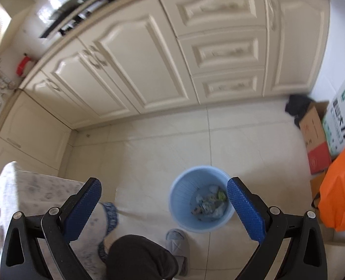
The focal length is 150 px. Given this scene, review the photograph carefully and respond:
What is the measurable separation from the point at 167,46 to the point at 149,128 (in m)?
0.581

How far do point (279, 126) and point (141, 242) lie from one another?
89.9cm

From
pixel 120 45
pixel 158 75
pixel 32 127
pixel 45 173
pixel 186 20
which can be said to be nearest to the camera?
pixel 186 20

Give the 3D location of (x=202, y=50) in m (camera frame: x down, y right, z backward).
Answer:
(-0.381, 0.132, -0.566)

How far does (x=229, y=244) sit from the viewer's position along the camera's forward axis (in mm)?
571

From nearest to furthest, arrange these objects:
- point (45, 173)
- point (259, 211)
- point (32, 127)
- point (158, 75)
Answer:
point (259, 211) < point (158, 75) < point (32, 127) < point (45, 173)

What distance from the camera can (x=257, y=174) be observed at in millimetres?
684

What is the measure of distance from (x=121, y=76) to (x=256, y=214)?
800mm

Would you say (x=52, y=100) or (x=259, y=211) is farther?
(x=52, y=100)

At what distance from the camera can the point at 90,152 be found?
1105 mm

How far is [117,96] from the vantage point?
0.844 meters

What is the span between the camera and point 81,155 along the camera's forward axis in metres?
1.125

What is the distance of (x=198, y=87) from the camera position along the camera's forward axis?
2.527 ft

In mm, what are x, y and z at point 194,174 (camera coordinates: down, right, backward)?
(142, 92, -610)

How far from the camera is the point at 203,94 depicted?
0.818 metres

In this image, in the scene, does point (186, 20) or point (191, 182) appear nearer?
point (186, 20)

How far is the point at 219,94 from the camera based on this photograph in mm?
802

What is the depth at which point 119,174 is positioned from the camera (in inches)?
36.67

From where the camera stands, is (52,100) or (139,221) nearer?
(139,221)

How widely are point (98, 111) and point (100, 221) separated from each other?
87.0 cm

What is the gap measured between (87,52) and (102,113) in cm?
52.4

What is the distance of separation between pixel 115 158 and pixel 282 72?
115.8 cm

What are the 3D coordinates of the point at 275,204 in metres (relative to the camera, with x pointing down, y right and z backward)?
(0.324, 0.520, -0.584)
